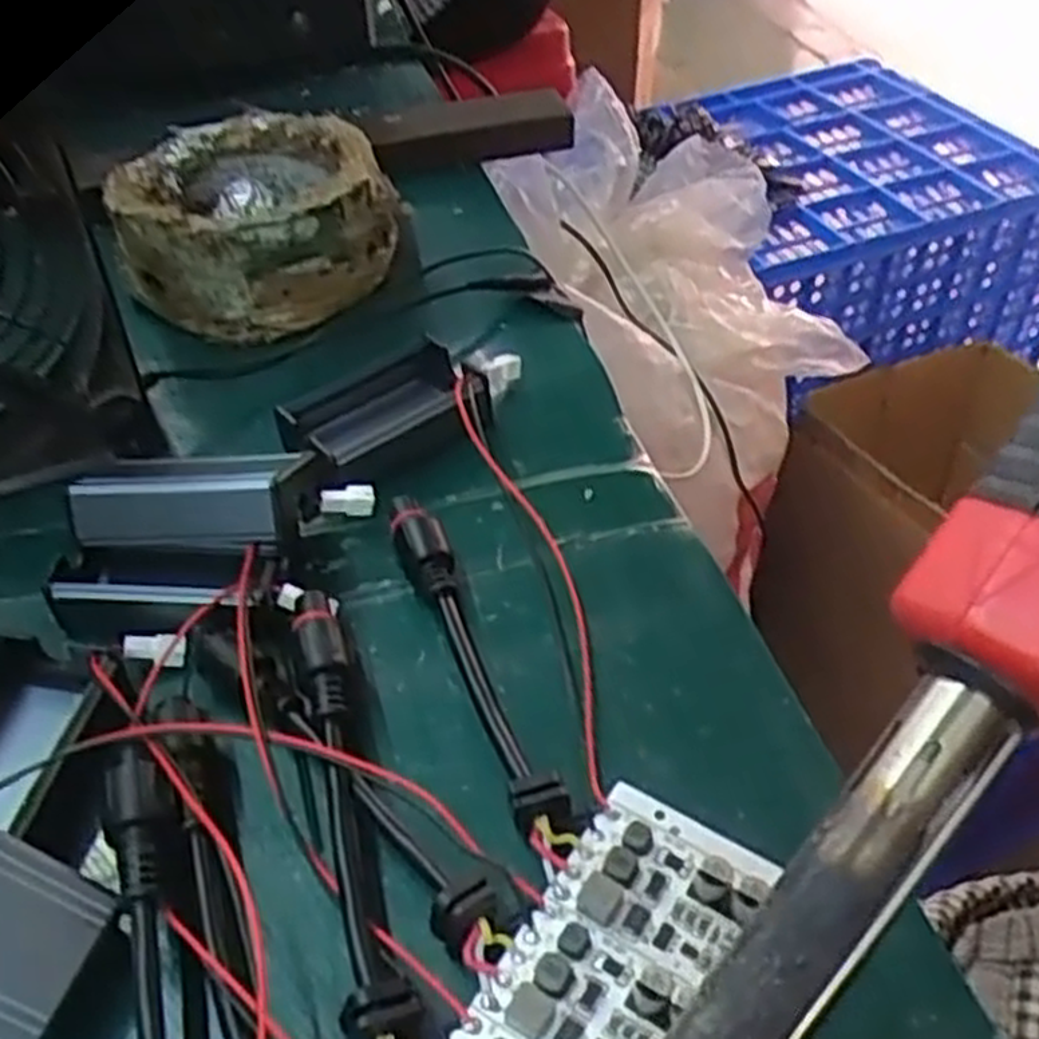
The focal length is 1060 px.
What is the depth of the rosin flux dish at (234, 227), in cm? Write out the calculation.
Opposite edges: (105, 208), (402, 208)
Physical size ≈ 9.6 cm
Size in the image = 402 − 105 = 297 px
Depth = focal length × physical size / size in the image = 1060 × 9.6 / 297 = 34.3 cm
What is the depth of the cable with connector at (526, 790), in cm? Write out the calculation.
Opposite edges: (404, 496), (563, 857)
Physical size ≈ 8.6 cm
Size in the image = √((563 − 404)² + (857 − 496)²) = 394 px
Depth = focal length × physical size / size in the image = 1060 × 8.6 / 394 = 23.1 cm
